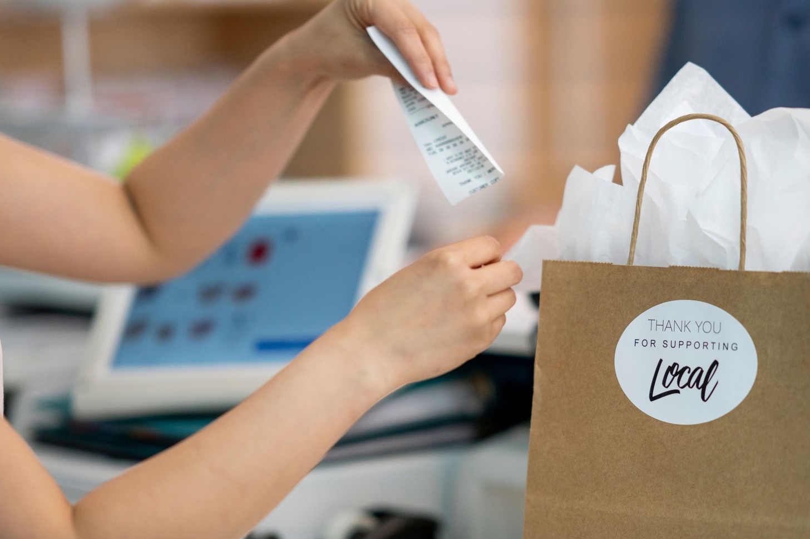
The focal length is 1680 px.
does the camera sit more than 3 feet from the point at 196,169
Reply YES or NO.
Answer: YES
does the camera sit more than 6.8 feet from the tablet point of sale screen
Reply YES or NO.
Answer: NO
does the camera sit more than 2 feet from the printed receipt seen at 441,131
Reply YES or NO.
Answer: YES
